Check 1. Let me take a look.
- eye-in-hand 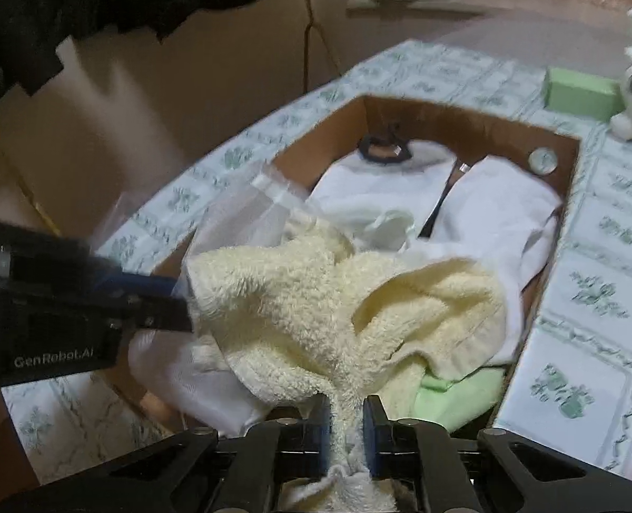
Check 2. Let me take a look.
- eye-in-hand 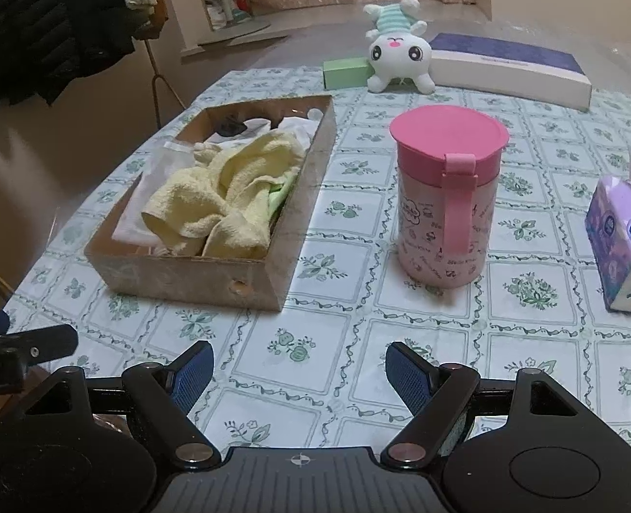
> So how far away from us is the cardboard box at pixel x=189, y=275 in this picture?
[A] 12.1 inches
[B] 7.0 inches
[A] 12.1 inches
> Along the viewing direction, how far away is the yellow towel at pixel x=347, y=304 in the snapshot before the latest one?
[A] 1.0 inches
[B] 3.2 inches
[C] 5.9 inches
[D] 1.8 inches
[C] 5.9 inches
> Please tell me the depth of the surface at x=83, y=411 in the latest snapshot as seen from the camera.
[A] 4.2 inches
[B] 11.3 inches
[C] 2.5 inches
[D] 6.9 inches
[C] 2.5 inches
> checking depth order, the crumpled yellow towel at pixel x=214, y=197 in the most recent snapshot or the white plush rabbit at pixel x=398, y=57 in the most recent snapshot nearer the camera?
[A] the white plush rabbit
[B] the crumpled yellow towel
[B] the crumpled yellow towel
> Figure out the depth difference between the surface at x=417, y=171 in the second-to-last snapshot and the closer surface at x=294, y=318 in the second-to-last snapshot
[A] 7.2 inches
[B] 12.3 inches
[A] 7.2 inches
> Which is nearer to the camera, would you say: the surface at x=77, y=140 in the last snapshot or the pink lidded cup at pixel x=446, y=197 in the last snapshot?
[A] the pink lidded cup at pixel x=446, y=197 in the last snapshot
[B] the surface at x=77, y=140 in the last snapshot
[A] the pink lidded cup at pixel x=446, y=197 in the last snapshot
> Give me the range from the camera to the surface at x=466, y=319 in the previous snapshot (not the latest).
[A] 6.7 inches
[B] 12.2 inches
[A] 6.7 inches
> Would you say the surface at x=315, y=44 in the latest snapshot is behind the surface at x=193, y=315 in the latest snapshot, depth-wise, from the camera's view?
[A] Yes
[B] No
[A] Yes
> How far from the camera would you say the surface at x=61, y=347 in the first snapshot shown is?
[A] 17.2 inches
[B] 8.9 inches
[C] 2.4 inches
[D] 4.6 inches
[D] 4.6 inches
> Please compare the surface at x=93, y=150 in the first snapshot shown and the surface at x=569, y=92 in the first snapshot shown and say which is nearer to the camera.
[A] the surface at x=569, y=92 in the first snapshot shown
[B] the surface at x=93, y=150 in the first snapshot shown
[A] the surface at x=569, y=92 in the first snapshot shown
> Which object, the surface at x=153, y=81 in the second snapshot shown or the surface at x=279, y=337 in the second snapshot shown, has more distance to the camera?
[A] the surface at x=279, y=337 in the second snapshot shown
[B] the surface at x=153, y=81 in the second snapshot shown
[B] the surface at x=153, y=81 in the second snapshot shown
